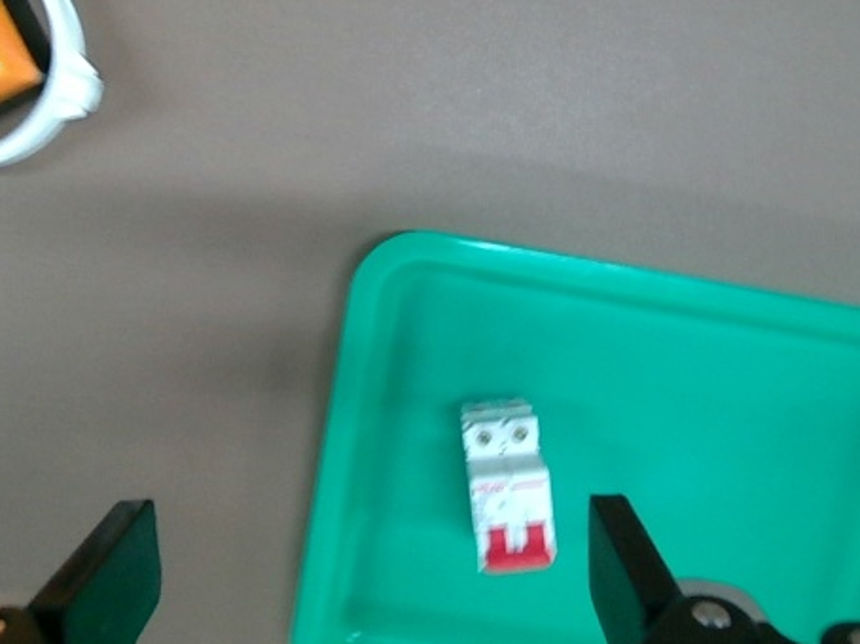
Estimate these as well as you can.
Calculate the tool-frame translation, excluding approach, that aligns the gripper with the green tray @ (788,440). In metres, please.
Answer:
In the gripper frame, pointing the fingers straight at the green tray @ (788,440) calls for a shift of 0.212m to the right and 0.074m down.
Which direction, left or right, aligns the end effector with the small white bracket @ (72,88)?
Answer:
Left, I think.
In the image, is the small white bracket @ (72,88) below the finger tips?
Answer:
No.
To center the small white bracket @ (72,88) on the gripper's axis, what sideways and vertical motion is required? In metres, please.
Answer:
Move the gripper 0.160m to the left and 0.113m up.
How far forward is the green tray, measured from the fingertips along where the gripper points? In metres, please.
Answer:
Still 0.222m.
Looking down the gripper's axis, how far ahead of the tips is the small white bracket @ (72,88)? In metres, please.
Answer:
About 0.214m.
